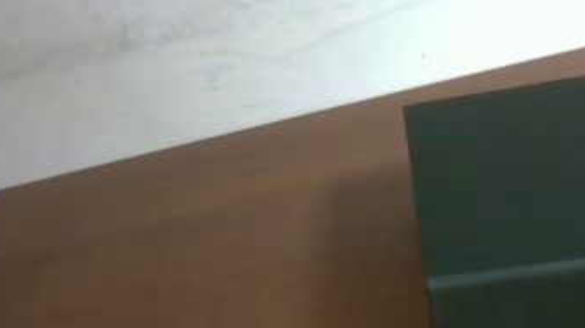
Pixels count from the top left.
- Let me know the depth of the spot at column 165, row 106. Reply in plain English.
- Around 62.4 centimetres.
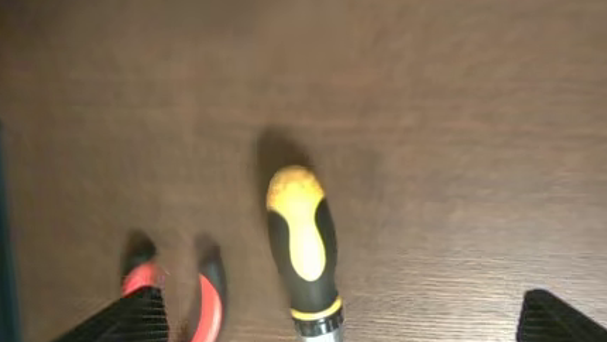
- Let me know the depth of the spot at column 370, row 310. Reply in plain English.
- Around 22.8 centimetres.
